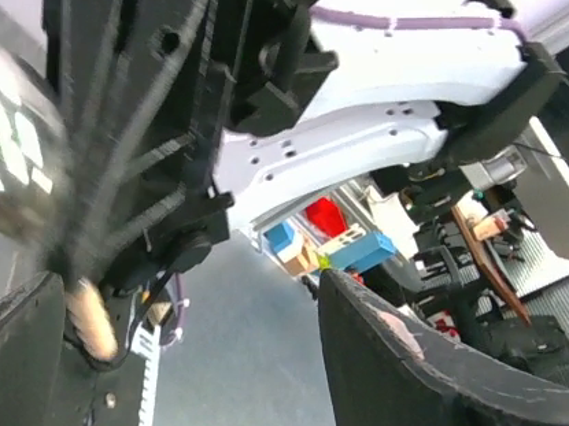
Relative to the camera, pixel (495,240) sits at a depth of 3637 millimeters.
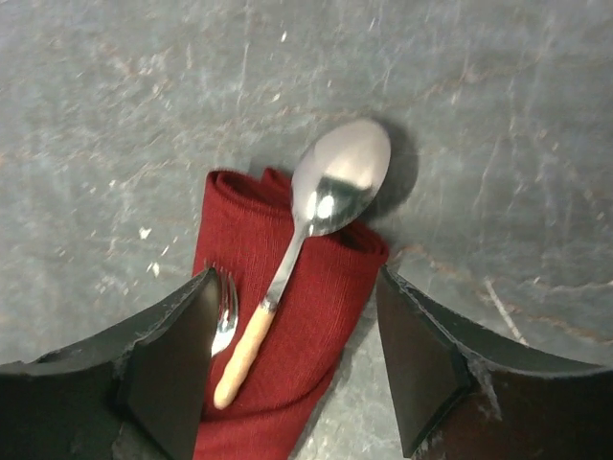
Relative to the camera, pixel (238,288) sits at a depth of 204 millimeters.
